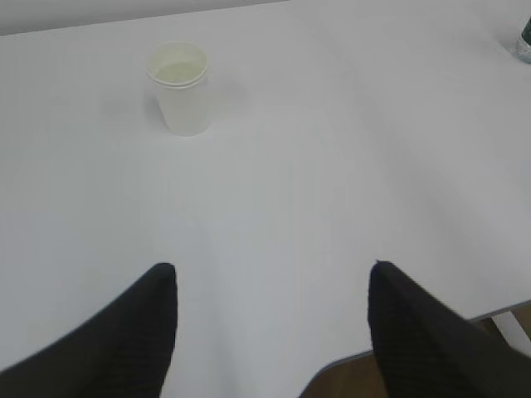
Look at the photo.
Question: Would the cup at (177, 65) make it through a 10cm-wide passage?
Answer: Yes

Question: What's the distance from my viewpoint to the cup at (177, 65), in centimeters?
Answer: Around 46.0cm

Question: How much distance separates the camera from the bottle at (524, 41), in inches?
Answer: Around 23.3in

